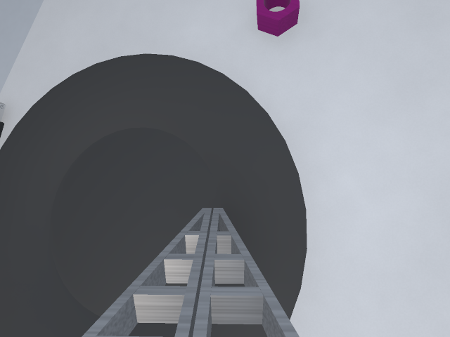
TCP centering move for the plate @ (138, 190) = Left by 2.0 inches / up by 0.2 inches.
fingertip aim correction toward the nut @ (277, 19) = Right by 1.5 inches / up by 4.3 inches.
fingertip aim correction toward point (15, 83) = Left by 6.8 inches / up by 3.0 inches.
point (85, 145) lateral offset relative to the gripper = Left by 3.7 inches.
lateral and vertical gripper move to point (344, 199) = Right by 2.9 inches / up by 0.3 inches.
